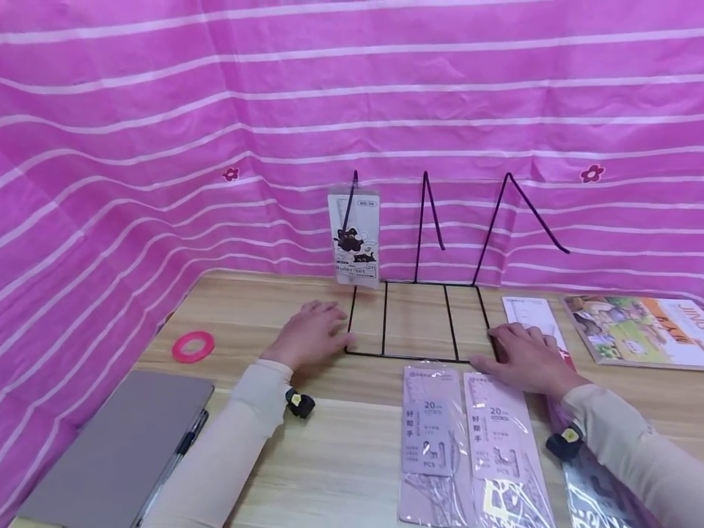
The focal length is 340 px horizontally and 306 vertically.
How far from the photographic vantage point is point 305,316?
541mm

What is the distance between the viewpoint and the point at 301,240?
2.279 feet

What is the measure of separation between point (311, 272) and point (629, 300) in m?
0.623

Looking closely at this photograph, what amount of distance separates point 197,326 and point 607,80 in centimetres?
81.4

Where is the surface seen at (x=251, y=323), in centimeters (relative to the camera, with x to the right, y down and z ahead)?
(-21.1, 13.6, 70.7)

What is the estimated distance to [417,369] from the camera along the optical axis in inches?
21.64

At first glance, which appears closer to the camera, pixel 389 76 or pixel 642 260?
pixel 389 76

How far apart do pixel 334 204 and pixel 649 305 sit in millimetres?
623

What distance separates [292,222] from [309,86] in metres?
0.260

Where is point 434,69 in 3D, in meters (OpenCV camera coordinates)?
(0.111, -0.293, 0.465)

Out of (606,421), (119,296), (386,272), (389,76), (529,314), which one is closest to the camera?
(606,421)

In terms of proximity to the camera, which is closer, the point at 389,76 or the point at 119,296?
the point at 389,76

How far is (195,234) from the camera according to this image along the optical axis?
636mm

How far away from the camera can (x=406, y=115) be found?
0.509 metres

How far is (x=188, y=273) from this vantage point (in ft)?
2.323

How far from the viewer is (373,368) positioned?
55.7 centimetres

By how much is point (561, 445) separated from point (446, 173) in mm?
447

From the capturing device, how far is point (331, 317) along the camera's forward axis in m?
0.566

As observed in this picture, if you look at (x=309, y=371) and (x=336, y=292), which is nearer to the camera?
(x=309, y=371)

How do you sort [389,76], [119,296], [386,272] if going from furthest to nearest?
[386,272] > [119,296] > [389,76]

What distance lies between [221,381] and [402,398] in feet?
0.934

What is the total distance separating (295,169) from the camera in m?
0.550

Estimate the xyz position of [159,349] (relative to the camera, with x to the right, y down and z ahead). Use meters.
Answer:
(-0.334, 0.164, 0.585)
